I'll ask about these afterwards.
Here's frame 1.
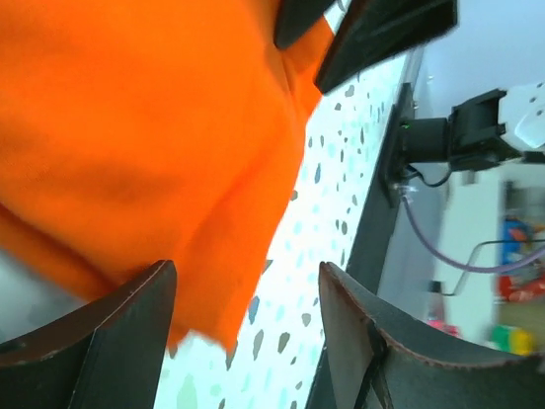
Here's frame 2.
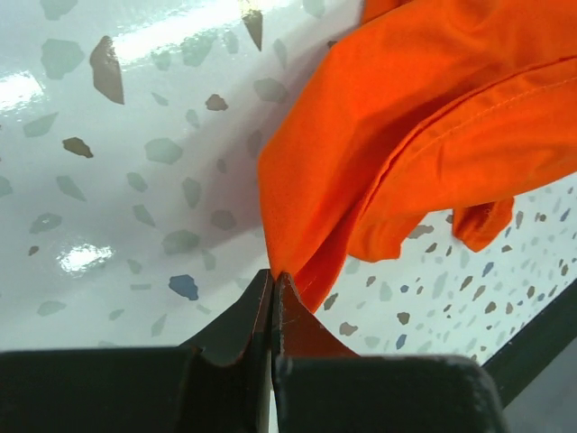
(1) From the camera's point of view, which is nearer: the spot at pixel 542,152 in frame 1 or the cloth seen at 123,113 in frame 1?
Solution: the cloth seen at 123,113 in frame 1
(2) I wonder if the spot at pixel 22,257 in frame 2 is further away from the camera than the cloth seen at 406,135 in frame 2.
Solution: no
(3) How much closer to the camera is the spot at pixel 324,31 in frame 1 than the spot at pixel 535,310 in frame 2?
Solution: 0.163 m
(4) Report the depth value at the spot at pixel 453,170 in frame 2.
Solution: 0.232 m
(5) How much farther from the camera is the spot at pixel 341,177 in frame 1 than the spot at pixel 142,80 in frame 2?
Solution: 0.221 m
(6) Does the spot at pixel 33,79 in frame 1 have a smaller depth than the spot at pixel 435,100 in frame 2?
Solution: yes
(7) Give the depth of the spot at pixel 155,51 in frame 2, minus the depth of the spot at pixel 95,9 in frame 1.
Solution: 0.035 m
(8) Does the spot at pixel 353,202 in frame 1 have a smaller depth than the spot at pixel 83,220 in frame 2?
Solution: no
